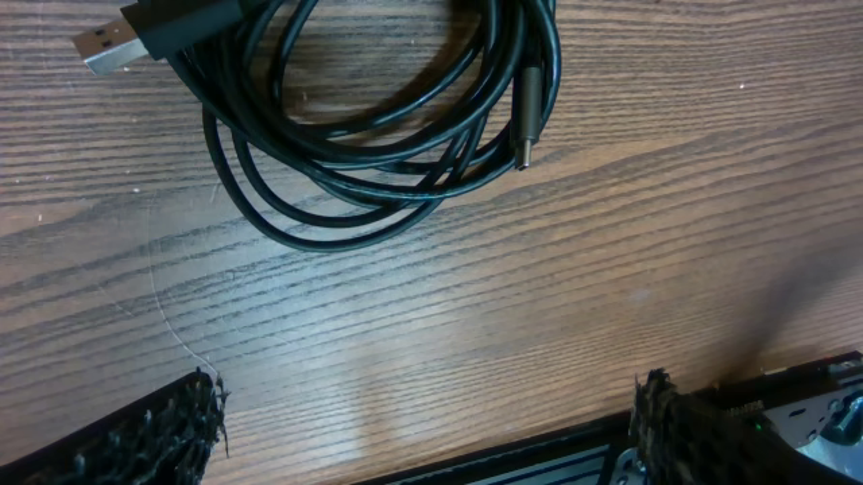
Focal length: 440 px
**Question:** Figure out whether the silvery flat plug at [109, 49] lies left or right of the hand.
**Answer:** left

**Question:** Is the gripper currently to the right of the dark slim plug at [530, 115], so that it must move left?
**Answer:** No.

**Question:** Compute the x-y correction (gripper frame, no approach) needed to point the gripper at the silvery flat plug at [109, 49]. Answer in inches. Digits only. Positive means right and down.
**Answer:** (-2.9, -2.7)

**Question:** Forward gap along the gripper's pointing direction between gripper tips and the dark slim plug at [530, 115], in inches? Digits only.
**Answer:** 2.2

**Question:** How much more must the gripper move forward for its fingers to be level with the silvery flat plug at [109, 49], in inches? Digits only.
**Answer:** 1.5

